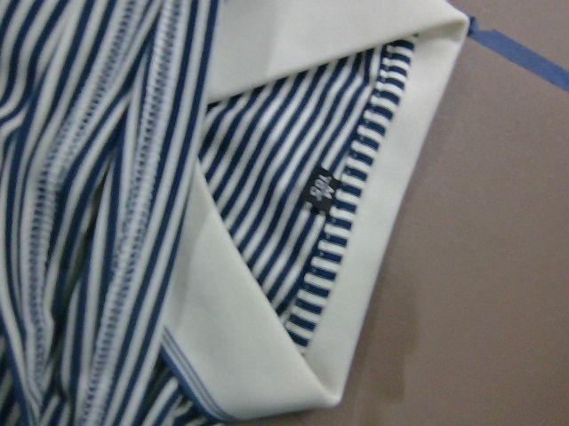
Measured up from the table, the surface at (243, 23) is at 0 millimetres.
